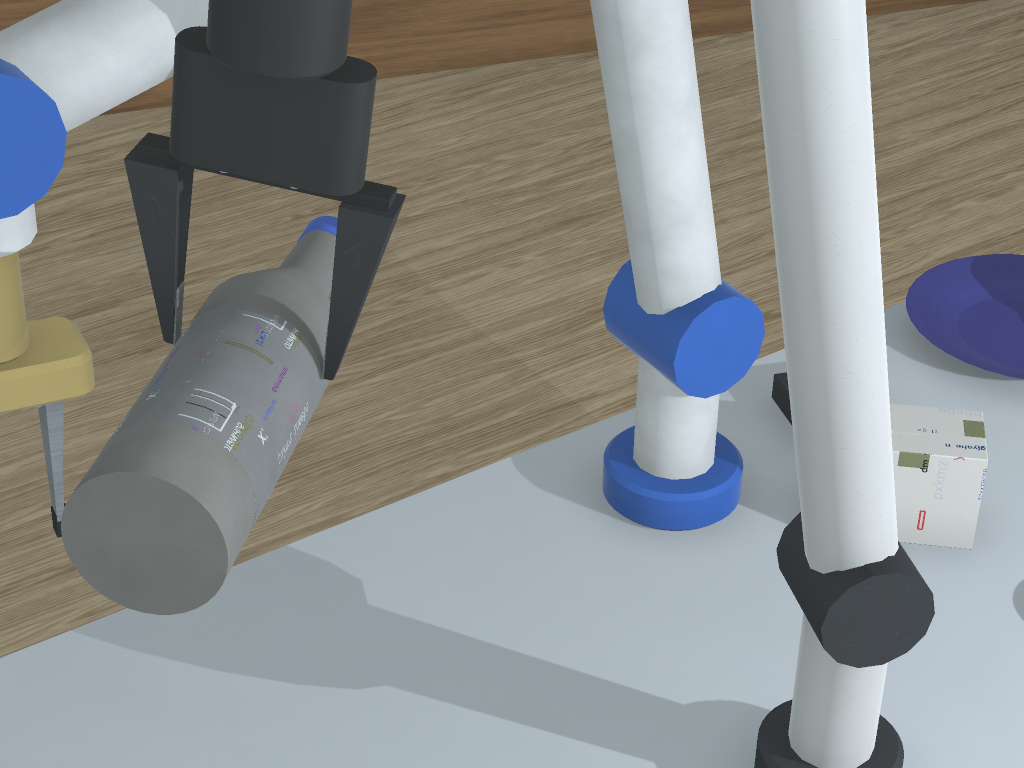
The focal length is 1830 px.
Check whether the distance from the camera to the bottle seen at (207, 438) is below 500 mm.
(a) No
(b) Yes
(a) No

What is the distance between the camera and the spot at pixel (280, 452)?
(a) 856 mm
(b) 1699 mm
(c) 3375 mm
(a) 856 mm

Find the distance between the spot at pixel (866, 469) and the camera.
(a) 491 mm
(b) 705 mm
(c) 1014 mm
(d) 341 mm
(c) 1014 mm

